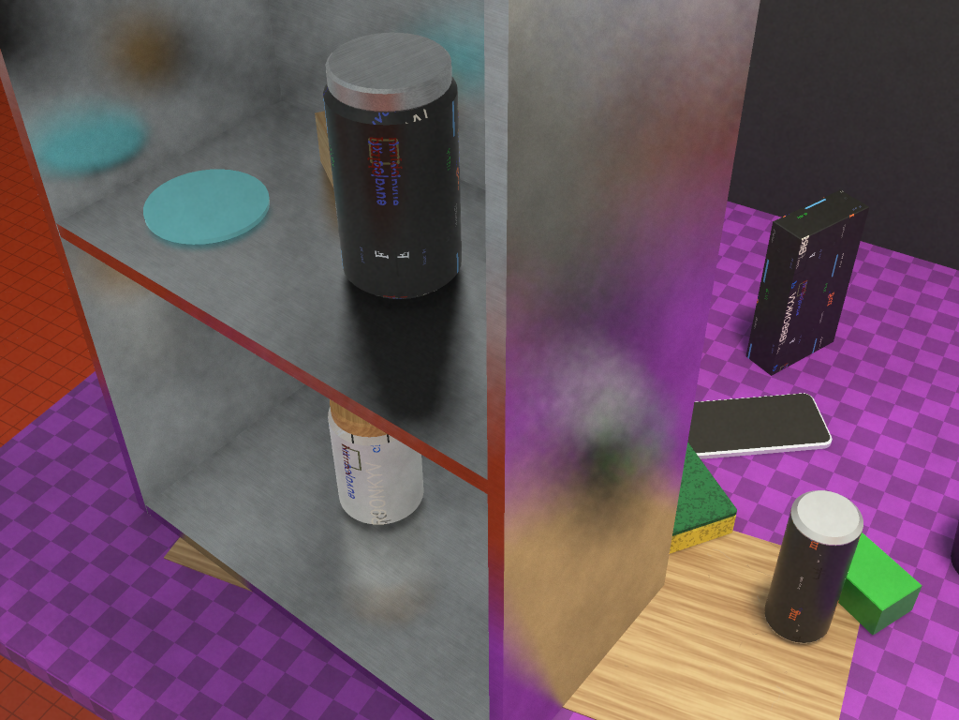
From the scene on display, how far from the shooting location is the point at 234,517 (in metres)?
1.006

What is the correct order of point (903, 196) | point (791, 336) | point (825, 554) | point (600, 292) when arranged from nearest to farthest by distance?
1. point (600, 292)
2. point (825, 554)
3. point (791, 336)
4. point (903, 196)

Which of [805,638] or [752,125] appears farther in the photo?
[752,125]

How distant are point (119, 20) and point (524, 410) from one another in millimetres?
421

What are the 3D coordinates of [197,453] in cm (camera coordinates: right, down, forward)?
(-26.1, 8.6, 104.5)

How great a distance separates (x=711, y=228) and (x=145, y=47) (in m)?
0.422

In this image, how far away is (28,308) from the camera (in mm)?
2741

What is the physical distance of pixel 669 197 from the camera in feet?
2.059

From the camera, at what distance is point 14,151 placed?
10.747ft

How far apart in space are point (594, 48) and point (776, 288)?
0.648 meters

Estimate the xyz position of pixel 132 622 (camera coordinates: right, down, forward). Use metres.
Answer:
(-0.289, 0.219, 0.940)

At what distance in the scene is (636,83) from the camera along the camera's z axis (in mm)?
541

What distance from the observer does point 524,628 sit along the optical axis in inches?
28.98

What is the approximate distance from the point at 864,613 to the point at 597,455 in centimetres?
35.3

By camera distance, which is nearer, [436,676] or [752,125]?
[436,676]

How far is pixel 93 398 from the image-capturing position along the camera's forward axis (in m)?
1.140

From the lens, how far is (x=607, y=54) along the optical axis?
507mm
